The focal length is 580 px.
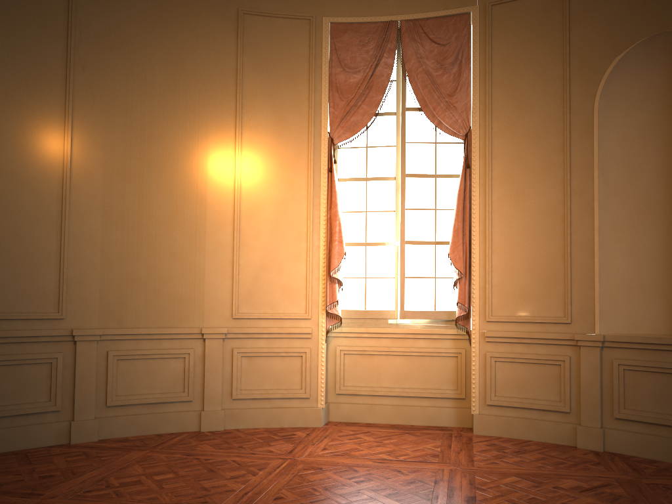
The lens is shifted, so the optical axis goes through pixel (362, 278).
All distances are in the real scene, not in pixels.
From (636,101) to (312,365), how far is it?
11.6 feet

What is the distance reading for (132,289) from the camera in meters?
4.86

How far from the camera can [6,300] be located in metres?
4.31

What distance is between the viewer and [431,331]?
17.5 ft

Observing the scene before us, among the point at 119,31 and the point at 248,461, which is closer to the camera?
the point at 248,461

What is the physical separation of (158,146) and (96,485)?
2.82 meters

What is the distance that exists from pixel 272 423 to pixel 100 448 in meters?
1.42

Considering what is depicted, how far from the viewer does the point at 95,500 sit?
10.6 feet

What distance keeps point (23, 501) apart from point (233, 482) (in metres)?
1.14

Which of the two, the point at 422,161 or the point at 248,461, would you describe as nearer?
the point at 248,461

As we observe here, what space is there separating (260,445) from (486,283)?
7.53 feet

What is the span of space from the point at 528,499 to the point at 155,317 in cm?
329

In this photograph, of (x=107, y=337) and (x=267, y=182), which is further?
(x=267, y=182)

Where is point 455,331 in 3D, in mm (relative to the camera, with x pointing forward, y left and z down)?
(5303, -840, 482)

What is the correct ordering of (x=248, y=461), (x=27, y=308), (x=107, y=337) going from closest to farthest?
(x=248, y=461) → (x=27, y=308) → (x=107, y=337)

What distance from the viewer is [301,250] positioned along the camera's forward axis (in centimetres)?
530

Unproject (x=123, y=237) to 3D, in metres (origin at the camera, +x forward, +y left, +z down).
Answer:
(4.83, 1.99, -0.34)

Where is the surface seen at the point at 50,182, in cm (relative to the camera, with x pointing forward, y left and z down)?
(453, 243, -75)

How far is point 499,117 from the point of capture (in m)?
5.05

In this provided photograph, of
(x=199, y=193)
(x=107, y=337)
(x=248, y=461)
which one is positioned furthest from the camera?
(x=199, y=193)

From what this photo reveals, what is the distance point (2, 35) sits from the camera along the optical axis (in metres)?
4.33

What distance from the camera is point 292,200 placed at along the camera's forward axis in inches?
209

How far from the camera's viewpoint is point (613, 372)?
176 inches
